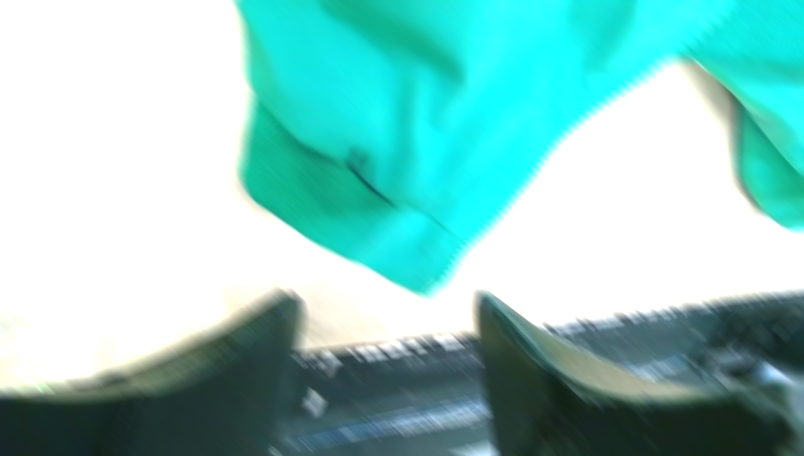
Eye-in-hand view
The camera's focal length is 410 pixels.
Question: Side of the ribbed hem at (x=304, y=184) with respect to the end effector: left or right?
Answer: left

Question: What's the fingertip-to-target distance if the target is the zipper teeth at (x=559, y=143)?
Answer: about 12.9 cm

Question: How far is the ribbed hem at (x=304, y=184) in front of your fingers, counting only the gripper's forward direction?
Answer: about 4.6 cm

